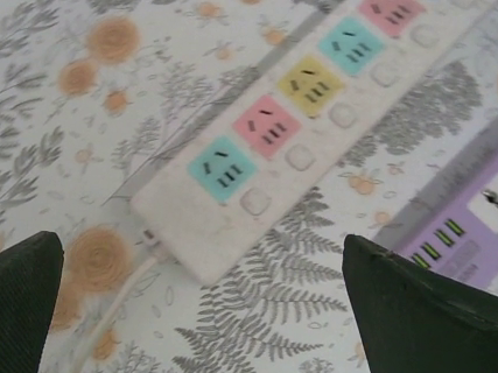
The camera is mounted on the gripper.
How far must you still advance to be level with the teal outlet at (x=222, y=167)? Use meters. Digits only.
0.122
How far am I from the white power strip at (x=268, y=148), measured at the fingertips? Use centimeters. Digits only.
16.6
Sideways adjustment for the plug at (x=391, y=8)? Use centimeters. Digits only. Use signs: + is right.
+13.4
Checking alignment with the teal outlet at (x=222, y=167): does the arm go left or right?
right
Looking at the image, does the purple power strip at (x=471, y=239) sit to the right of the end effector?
Yes
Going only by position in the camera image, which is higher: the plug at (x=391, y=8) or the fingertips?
The plug at (x=391, y=8)
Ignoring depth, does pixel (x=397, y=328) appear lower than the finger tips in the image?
Yes
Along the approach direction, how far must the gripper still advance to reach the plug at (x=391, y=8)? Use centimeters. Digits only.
22.2
